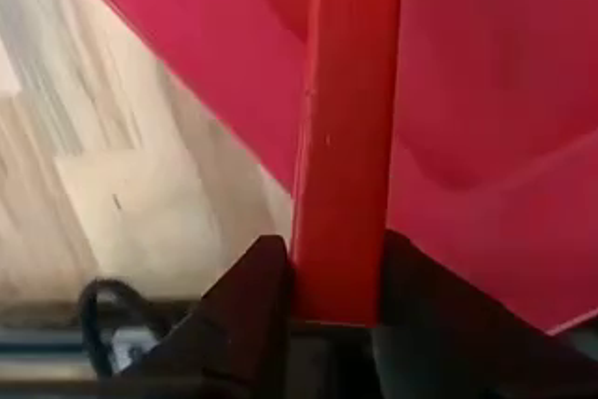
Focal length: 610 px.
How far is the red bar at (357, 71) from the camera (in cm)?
9.2
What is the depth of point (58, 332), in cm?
27.8
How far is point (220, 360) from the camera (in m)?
0.063
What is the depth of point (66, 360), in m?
0.282
